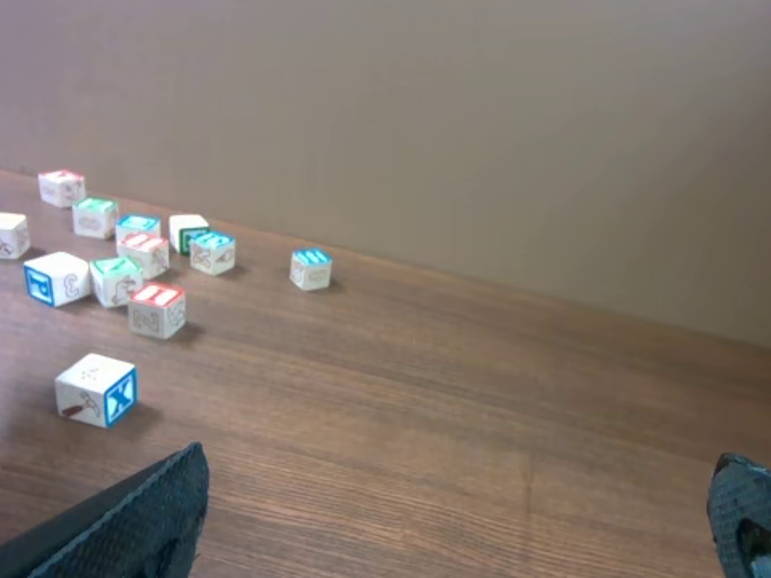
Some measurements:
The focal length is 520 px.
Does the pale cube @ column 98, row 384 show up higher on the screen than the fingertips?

Yes.

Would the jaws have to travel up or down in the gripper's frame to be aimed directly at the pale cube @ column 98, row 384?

Down.

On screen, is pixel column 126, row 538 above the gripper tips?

No.

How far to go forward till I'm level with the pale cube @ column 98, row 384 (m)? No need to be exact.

0.18 meters.

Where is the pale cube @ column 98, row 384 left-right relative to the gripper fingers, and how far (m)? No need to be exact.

Left 0.21 meters.

